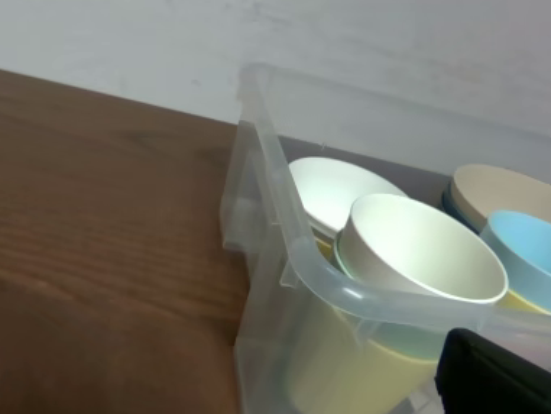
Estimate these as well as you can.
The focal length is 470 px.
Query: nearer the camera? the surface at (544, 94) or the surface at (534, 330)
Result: surface at (534, 330)
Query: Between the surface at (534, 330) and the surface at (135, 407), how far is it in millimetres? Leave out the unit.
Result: 199
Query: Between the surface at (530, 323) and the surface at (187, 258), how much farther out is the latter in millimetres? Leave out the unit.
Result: 167
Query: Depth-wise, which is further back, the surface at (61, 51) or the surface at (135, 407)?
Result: surface at (61, 51)
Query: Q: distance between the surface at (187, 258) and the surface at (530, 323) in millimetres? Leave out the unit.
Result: 241
